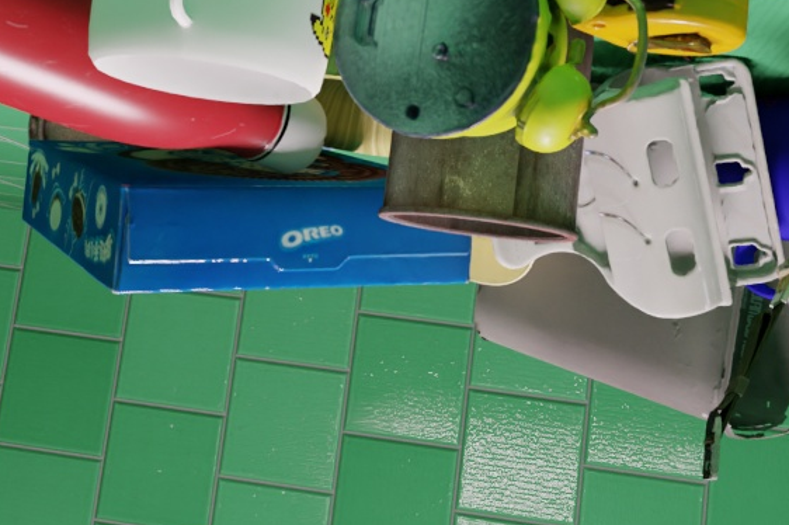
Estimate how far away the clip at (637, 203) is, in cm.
66.1
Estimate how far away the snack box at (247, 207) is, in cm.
74.5
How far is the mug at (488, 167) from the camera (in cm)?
60.4
